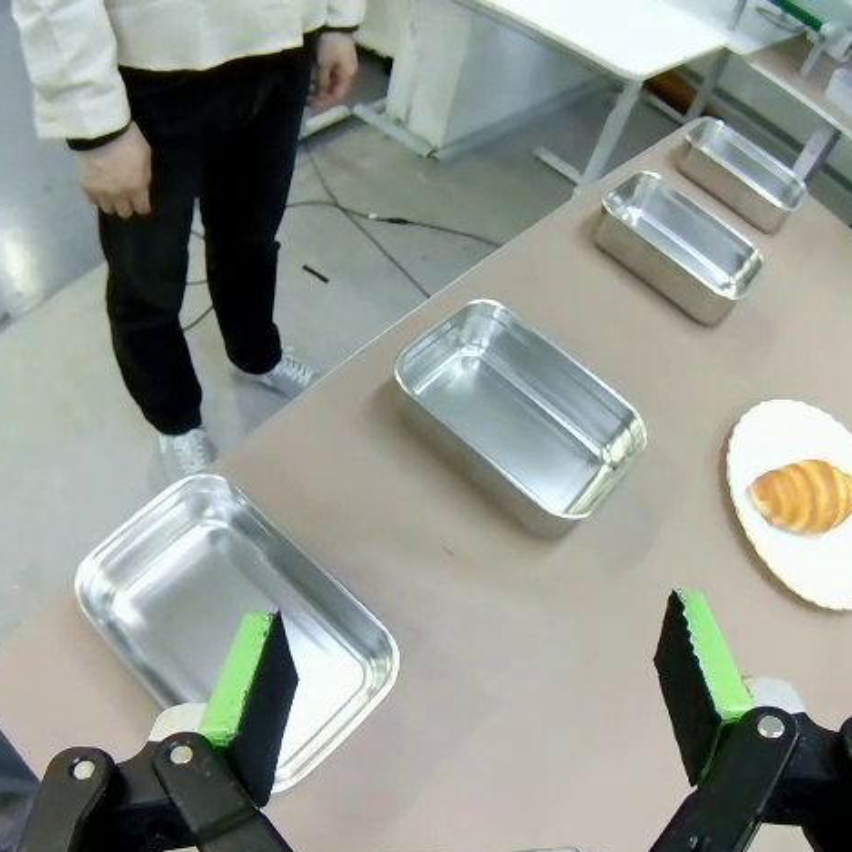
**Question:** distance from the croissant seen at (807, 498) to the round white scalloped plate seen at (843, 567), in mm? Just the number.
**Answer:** 86

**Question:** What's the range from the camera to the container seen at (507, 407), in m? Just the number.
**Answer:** 0.55

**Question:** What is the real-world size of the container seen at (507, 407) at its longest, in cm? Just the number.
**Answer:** 19

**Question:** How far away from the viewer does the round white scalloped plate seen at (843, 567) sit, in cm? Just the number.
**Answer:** 53

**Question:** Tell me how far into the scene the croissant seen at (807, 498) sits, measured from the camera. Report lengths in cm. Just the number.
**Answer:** 52

